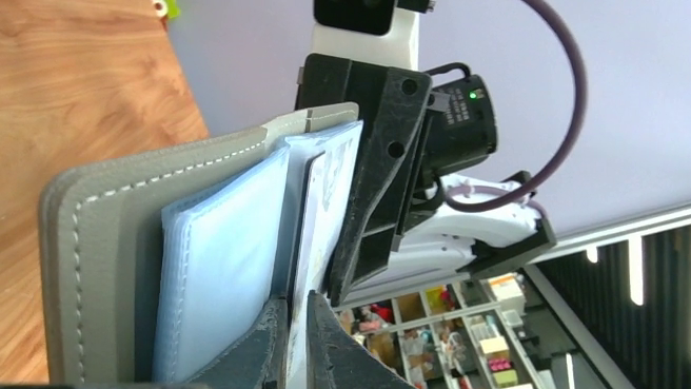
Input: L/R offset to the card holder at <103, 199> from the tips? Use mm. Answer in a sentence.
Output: The left/right displacement of the card holder at <103, 199> relative to the tool tip is 32 mm to the left.
